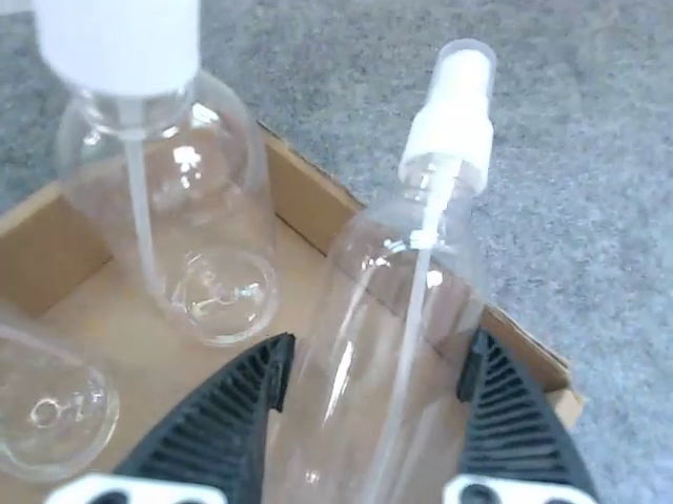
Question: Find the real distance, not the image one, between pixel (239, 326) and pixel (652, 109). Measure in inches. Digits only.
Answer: 8.2

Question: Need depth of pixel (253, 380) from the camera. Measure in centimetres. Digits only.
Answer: 10.5

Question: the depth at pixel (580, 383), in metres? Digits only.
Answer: 0.163

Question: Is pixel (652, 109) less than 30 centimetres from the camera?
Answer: yes

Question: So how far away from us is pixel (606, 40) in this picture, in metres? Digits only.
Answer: 0.239

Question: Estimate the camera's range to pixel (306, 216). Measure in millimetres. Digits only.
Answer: 167

